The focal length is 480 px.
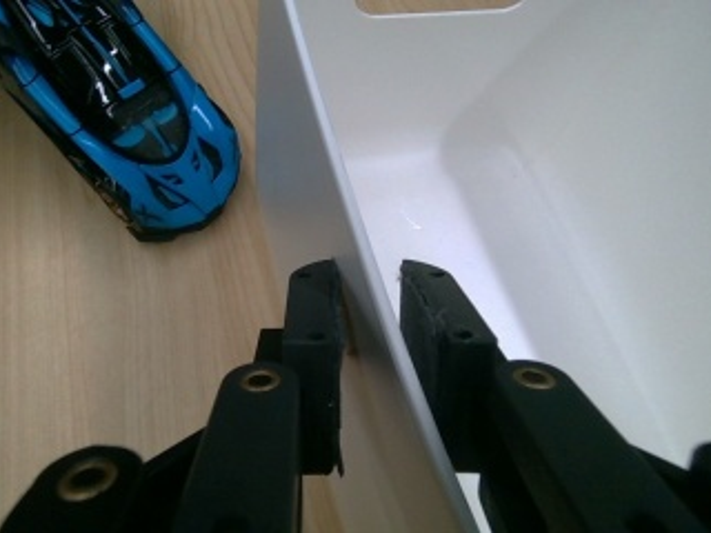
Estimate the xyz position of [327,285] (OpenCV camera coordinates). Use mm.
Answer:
(-5, 4, 91)

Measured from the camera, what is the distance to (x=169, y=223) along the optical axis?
0.22m

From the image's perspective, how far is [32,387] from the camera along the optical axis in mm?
190

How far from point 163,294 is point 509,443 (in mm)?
189

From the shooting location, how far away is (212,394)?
0.20 metres

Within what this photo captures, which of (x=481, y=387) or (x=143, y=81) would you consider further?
(x=143, y=81)

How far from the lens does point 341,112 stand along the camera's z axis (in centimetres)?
24.5

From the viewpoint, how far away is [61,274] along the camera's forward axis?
212 mm

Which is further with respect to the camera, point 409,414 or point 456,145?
point 456,145

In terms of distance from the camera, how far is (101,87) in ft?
0.65

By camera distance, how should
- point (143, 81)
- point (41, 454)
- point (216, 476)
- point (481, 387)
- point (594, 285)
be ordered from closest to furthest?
point (216, 476) < point (481, 387) < point (41, 454) < point (143, 81) < point (594, 285)

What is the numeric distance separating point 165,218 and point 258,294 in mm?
55

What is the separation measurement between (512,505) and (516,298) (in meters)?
0.19

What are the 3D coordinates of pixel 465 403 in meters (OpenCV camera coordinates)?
(0.017, 0.022, 0.077)

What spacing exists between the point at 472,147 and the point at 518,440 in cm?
24.0

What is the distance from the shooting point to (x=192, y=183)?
21.9 cm

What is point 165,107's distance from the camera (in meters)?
0.21

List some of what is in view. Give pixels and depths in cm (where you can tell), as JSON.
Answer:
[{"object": "thin bin wall", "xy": [301, 134]}, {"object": "car", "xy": [123, 123], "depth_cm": 20.3}]
